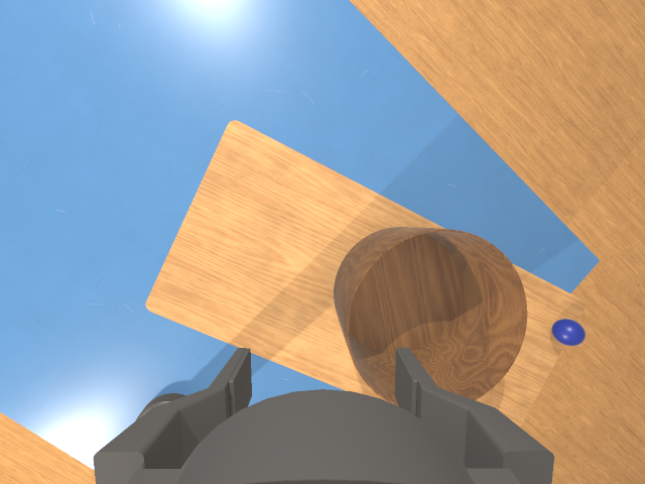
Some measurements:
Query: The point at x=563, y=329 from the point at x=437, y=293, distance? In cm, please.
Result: 19.7
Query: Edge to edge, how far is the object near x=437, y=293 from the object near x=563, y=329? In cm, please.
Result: 15.6
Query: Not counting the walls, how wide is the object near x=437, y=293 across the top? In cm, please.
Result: 19.7
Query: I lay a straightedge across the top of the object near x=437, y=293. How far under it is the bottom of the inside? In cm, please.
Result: 12.3
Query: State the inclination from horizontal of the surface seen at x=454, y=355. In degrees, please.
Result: 88
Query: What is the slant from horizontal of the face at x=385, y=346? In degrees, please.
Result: 1
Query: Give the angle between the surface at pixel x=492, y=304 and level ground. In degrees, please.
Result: 88
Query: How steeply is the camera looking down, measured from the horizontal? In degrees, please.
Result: 82
